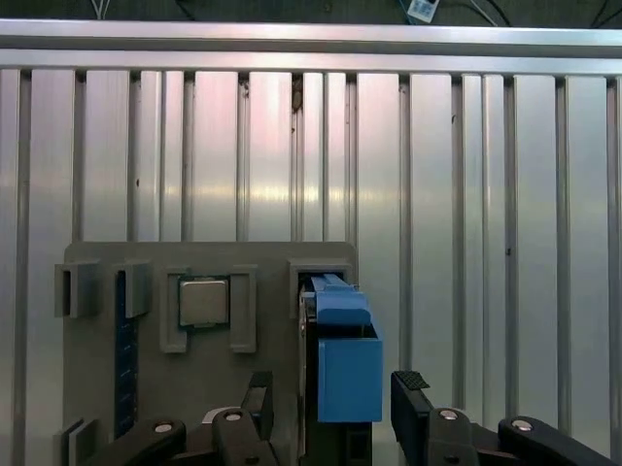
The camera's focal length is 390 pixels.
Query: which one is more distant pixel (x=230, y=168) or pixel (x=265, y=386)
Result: Pixel (x=230, y=168) is the more distant one.
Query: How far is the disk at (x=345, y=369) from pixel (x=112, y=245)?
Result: About 8.5 inches apart.
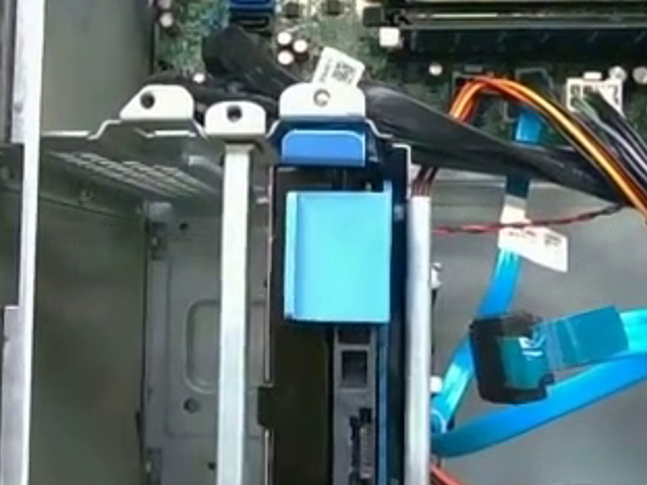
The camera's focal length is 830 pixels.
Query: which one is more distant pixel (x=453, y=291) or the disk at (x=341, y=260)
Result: Pixel (x=453, y=291) is the more distant one.
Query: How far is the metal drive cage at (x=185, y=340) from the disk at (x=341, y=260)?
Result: About 6.8 inches apart.
